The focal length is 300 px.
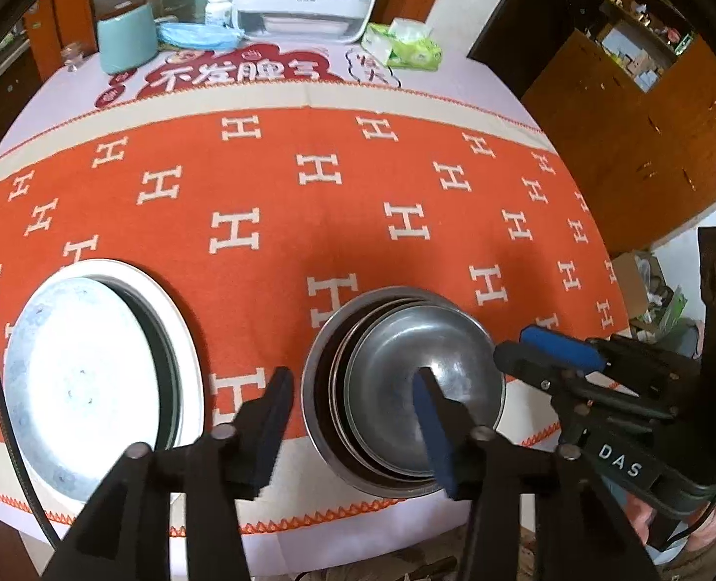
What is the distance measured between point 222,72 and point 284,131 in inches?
7.67

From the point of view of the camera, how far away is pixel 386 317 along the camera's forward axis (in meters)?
0.184

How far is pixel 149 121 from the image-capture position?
0.278 meters

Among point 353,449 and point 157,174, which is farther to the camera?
point 157,174

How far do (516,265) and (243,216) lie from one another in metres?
0.315

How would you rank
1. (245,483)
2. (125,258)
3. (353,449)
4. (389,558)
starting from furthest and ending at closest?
(125,258) → (389,558) → (353,449) → (245,483)

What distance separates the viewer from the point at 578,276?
37.4cm

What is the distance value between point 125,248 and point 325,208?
0.664 ft

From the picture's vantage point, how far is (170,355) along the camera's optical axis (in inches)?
7.34

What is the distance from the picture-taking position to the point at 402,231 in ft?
1.003

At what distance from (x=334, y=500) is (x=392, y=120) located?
0.450m

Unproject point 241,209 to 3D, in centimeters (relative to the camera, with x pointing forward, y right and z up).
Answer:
(26.7, -11.1, 7.8)

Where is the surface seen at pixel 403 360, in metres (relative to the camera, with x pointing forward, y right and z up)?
(0.185, 0.028, -0.044)

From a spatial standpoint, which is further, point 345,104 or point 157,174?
point 345,104

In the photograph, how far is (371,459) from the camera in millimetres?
159

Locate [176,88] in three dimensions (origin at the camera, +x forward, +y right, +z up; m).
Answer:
(0.311, -0.262, 0.300)

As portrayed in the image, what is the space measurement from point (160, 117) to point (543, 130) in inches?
88.67

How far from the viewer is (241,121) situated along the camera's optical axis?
310 mm

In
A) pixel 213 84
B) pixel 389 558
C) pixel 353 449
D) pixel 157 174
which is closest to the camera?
pixel 353 449

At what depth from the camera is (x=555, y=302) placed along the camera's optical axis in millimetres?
338

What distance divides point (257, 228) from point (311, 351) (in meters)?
0.138

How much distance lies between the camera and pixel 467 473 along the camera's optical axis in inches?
2.57

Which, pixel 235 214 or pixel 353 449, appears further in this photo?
pixel 235 214
